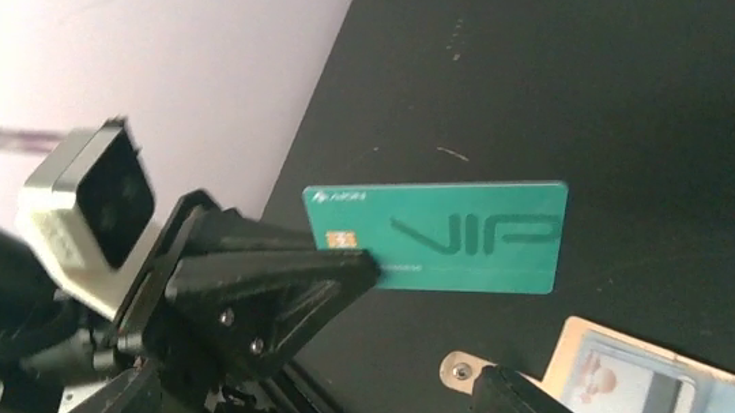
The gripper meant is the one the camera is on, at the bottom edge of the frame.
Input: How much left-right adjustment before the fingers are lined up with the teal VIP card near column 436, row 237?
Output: It comes to 4.3cm to the right.
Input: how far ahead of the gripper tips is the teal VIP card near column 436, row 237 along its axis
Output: 9.4cm from the fingertips.
